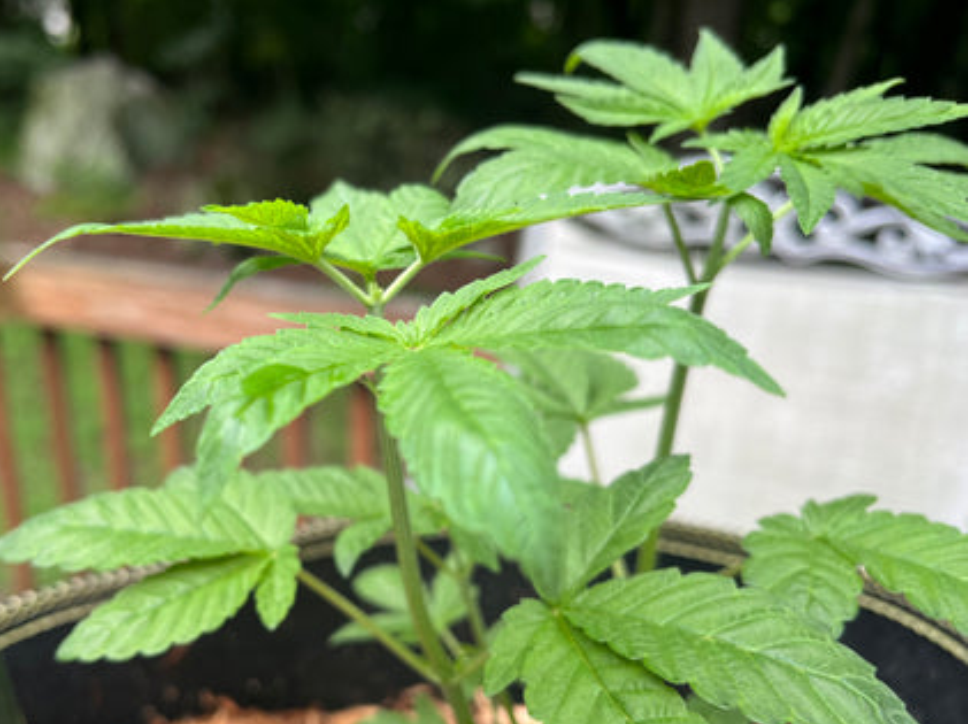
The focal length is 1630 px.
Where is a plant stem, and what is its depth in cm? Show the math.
Pixel: (679, 371)
Edges: (642, 568), (725, 205)
Span in pixels = sqrt((725 - 642)^2 + (568 - 205)^2) = 372 px
True span ≈ 10.4 cm
Depth = focal length * true span / span in pixels = 1630 * 10.4 / 372 = 45.6 cm
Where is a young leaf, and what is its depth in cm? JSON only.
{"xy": [748, 656], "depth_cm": 38.8}
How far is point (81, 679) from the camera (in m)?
0.50
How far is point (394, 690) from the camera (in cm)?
53.5
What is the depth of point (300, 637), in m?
0.53
